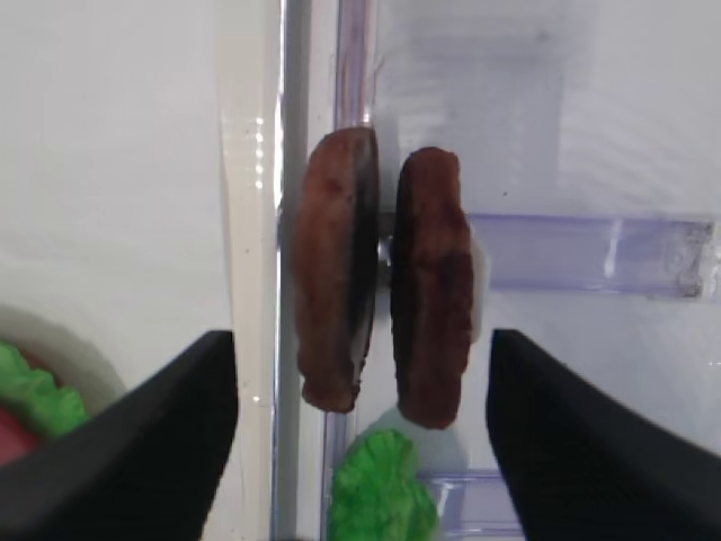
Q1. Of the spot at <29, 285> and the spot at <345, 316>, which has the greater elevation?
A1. The spot at <345, 316>.

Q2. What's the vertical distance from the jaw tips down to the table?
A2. 0.119m.

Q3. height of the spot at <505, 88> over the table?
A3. 0.000m.

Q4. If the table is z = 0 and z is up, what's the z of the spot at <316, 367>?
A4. 0.084m.

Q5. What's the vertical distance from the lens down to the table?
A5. 0.232m.

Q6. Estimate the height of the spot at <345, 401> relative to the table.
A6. 0.078m.

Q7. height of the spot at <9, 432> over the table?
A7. 0.031m.

